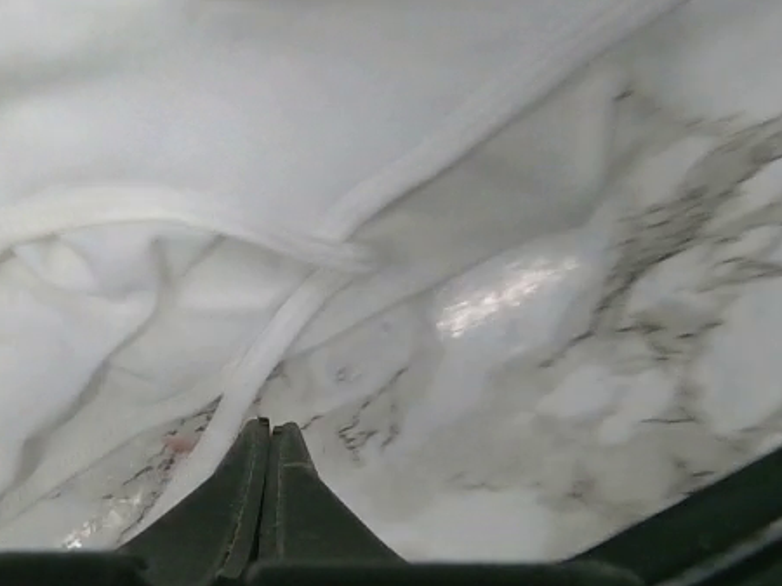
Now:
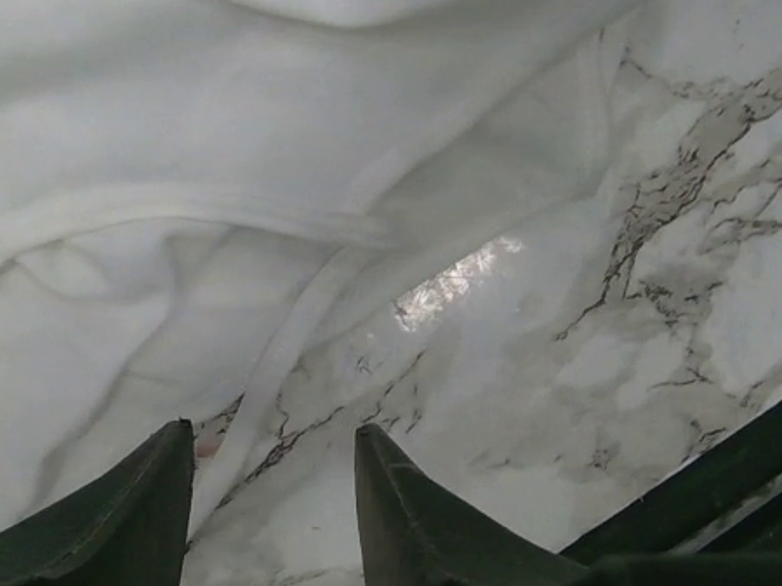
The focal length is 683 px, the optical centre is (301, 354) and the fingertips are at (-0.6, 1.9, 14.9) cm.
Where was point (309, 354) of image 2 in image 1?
[290, 361]
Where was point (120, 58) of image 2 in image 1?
[119, 63]
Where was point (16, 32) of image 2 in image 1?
[22, 33]
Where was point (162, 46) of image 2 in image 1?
[160, 53]
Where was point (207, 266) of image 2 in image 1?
[194, 270]
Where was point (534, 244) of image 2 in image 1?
[527, 268]
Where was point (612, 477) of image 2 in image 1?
[591, 509]
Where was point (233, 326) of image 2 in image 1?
[216, 329]
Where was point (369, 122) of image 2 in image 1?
[357, 142]
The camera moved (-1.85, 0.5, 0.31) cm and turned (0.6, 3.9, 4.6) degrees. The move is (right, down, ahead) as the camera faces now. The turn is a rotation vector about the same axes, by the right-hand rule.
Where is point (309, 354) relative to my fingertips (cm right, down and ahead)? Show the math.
In image 1: (290, 361)
Lens distortion: small
With the camera's turn undone = (290, 361) rotated by (-0.6, -3.9, -4.6) degrees = (244, 371)
Shift in x = 244 - 309 = -65 px
Pixels from centre = 244 - 301 = -57 px
Depth = (focal length * move right - pixels from centre * move ahead) / shift = (683 * (-1.85) - (-57) * 0.31) / (-65) = (-1263.55 - (-17.67)) / (-65) = -1245.88 / (-65) = 19.2 cm
Right of the camera = (x - centre x) * depth / focal length = (309 - 301) * 19.2 / 683 = 0.2 cm
Down from the camera = (y - centre y) * depth / focal length = (354 - 354) * 19.2 / 683 = 0.0 cm
From the fingertips = (right, down, depth) - fingertips = (0.2, 0.0, 19.2) - (-0.6, 1.9, 14.9) = (0.8, -1.9, 4.3) cm
Would closing now pinch that exact spot? no
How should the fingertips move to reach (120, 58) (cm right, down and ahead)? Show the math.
In image 1: (119, 63)
Lens distortion: small
With the camera's turn undone = (119, 63) rotated by (-0.6, -3.9, -4.6) degrees = (46, 83)
Shift in x = 46 - 120 = -74 px
Pixels from centre = 46 - 301 = -255 px
Depth = (focal length * move right - pixels from centre * move ahead) / shift = (683 * (-1.85) - (-255) * 0.31) / (-74) = (-1263.55 - (-79.05)) / (-74) = -1184.5 / (-74) = 16.0 cm
Right of the camera = (x - centre x) * depth / focal length = (120 - 301) * 16.0 / 683 = -4.2 cm
Down from the camera = (y - centre y) * depth / focal length = (58 - 354) * 16.0 / 683 = -6.9 cm
From the fingertips = (right, down, depth) - fingertips = (-4.2, -6.9, 16.0) - (-0.6, 1.9, 14.9) = (-3.6, -8.8, 1.1) cm
Would closing now pinch that exact spot? no
